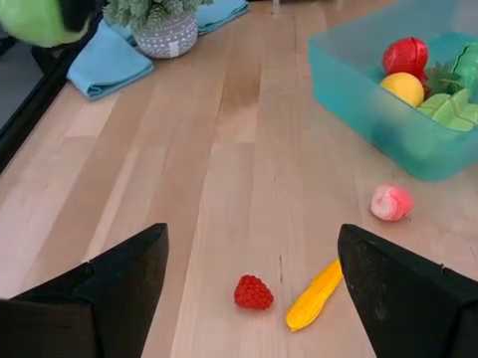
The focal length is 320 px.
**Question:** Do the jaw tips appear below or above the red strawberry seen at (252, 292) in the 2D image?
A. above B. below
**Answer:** A. above

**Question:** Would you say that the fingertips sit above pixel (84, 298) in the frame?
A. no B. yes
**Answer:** B. yes

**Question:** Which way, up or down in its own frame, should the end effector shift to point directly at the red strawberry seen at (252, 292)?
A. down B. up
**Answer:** A. down

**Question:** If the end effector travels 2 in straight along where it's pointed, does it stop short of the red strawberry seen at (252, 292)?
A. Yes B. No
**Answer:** A. Yes

